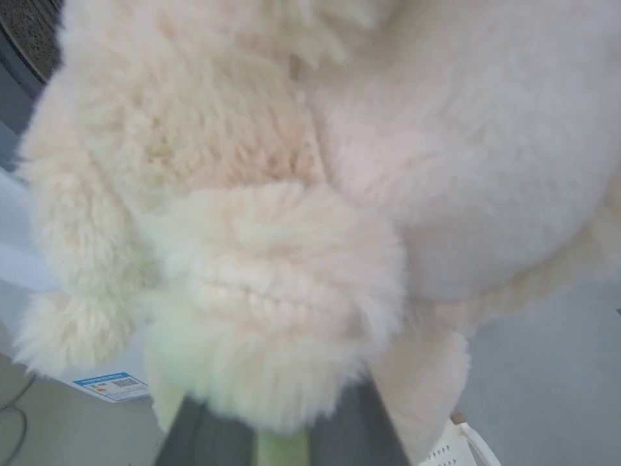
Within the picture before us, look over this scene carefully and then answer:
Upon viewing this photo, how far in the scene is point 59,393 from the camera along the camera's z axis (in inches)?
19.52

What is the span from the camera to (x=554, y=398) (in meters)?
0.456

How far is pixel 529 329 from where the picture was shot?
523mm

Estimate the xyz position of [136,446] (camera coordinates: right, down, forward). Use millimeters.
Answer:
(-256, 316, 443)

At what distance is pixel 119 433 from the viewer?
1.490ft

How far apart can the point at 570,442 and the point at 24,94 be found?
26.57 inches

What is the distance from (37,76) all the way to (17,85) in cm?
2.4

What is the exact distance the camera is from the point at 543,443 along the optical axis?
42.3cm

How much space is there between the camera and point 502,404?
0.457 meters

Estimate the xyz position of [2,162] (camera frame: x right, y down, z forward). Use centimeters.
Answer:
(-18.6, -4.3, 17.0)

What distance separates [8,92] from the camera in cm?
15.7

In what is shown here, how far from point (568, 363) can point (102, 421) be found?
2.361 ft

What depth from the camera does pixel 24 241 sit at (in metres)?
0.216

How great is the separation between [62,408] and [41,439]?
0.048m

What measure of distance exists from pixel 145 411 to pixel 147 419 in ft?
0.037

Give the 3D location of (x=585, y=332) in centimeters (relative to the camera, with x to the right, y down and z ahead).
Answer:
(43.6, 15.8, 51.4)

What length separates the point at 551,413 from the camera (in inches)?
17.49

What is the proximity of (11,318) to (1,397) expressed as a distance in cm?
42.5

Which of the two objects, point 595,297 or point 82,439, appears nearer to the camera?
point 82,439
